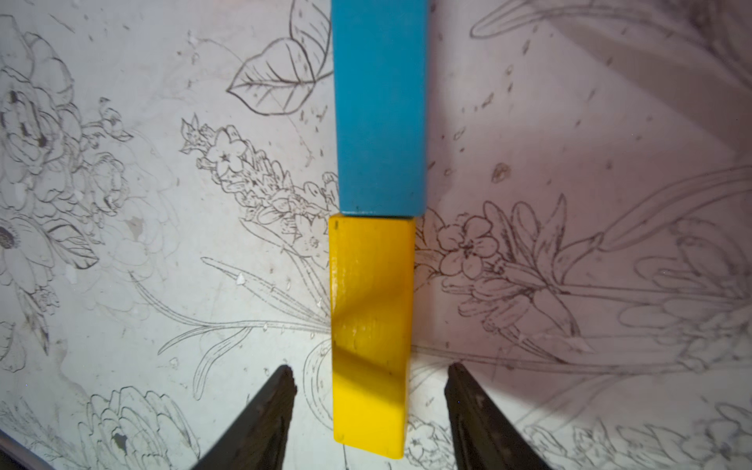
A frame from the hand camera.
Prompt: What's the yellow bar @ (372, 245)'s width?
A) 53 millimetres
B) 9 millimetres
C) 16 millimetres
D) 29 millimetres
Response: D

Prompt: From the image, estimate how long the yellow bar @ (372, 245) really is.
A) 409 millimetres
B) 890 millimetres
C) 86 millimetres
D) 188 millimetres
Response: C

